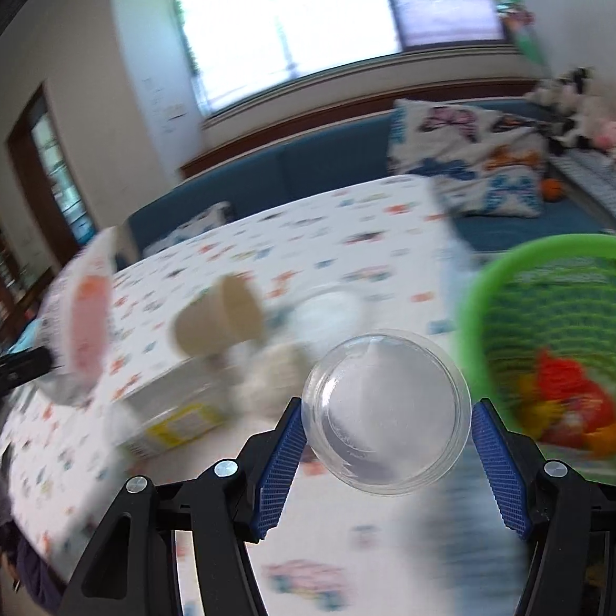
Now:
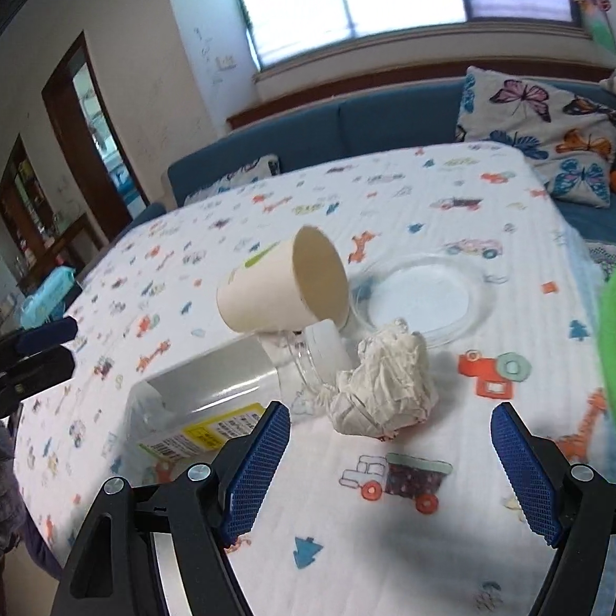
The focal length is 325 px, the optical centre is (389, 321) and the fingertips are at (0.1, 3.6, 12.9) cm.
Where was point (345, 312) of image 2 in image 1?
[261, 337]
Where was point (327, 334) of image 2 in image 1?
[244, 352]
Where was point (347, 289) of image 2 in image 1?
[263, 320]
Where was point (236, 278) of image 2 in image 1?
[185, 317]
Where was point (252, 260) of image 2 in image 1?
[194, 303]
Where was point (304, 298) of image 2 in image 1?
[232, 329]
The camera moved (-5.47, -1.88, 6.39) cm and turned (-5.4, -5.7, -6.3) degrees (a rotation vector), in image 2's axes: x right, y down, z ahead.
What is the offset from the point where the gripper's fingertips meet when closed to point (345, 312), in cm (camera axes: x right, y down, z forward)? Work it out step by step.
Same point in image 1: (261, 337)
Lens distortion: too large to triangulate
Depth ≈ 23.1 cm
Right of the camera = (x - centre x) × depth / focal length = (345 - 389) × 23.1 / 325 = -3.1 cm
Down from the camera = (y - centre y) × depth / focal length = (312 - 321) × 23.1 / 325 = -0.6 cm
From the fingertips = (right, down, depth) - fingertips = (-3.1, -0.6, 23.1) - (0.1, 3.6, 12.9) = (-3.2, -4.2, 10.2) cm
Would the fingertips close on that exact spot? no
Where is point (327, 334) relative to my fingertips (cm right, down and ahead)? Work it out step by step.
Same point in image 1: (244, 352)
Lens distortion: too large to triangulate
Depth ≈ 18.1 cm
Right of the camera = (x - centre x) × depth / focal length = (327 - 389) × 18.1 / 325 = -3.5 cm
Down from the camera = (y - centre y) × depth / focal length = (334 - 321) × 18.1 / 325 = 0.7 cm
From the fingertips = (right, down, depth) - fingertips = (-3.5, 0.7, 18.1) - (0.1, 3.6, 12.9) = (-3.6, -2.9, 5.2) cm
Would the fingertips close on that exact spot? no
